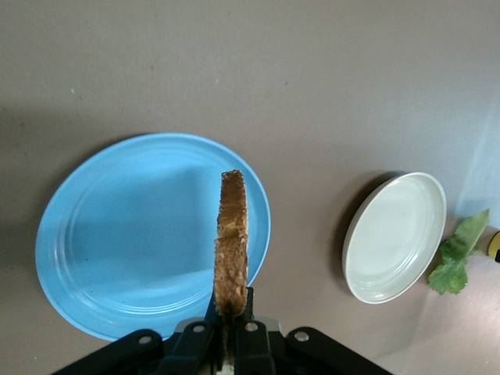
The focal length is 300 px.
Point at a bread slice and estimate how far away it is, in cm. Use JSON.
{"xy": [231, 244], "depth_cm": 12.6}
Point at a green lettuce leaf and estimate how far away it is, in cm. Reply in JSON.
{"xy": [448, 277], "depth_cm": 56.0}
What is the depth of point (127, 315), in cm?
28.1
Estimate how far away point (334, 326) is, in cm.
46.1
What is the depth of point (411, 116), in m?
0.406
